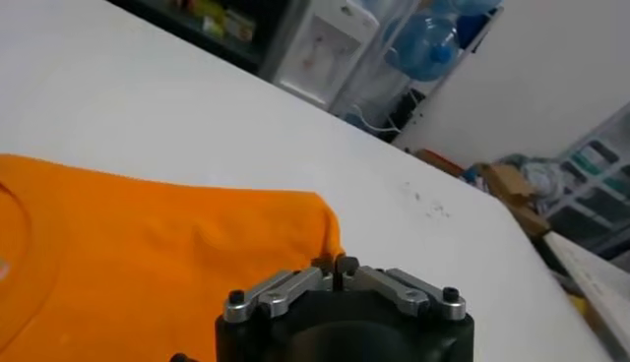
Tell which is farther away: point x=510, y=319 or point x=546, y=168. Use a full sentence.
Of point x=510, y=319 and point x=546, y=168, the one sitting further away is point x=546, y=168.
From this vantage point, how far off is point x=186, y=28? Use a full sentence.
Point x=186, y=28 has a depth from the camera of 137.5 centimeters.
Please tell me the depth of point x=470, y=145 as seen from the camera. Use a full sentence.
Point x=470, y=145 has a depth from the camera of 222.5 centimeters.
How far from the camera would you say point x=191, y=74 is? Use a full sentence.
From where the picture was taken, point x=191, y=74 is about 47.9 centimeters away.
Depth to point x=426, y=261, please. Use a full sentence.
In camera coordinates, point x=426, y=261 has a depth of 45.8 centimeters.
